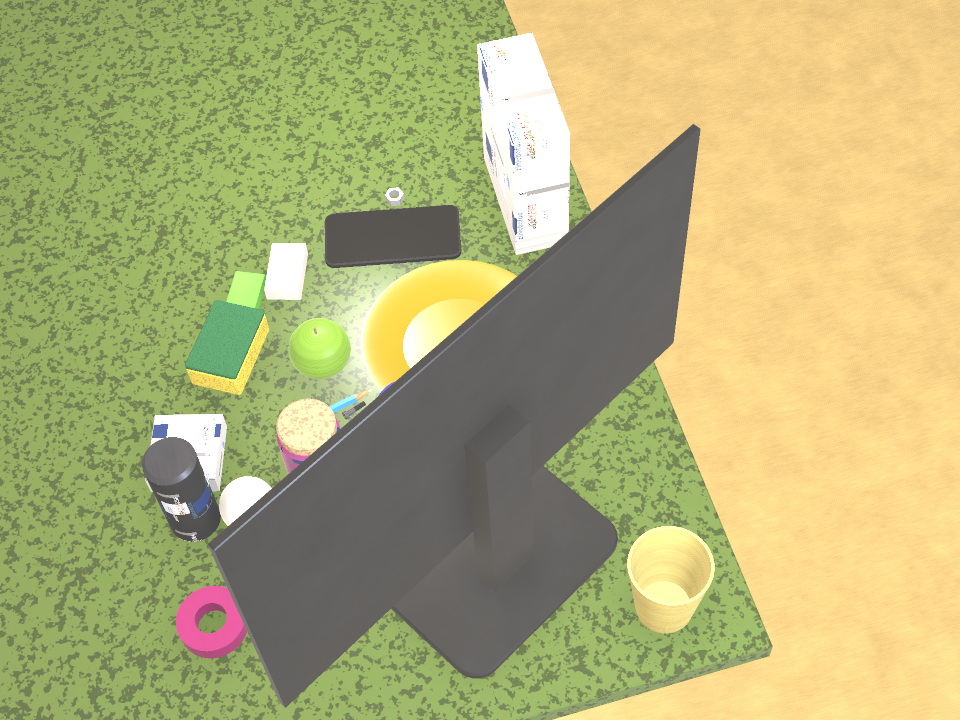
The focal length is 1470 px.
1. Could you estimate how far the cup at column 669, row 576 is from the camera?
1.47m.
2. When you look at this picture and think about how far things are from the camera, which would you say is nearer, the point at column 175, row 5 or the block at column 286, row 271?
The block at column 286, row 271.
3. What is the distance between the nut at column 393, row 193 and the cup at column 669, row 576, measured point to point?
0.58m.
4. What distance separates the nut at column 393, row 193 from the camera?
1.76m.
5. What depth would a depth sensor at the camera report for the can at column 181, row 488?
1.43m.
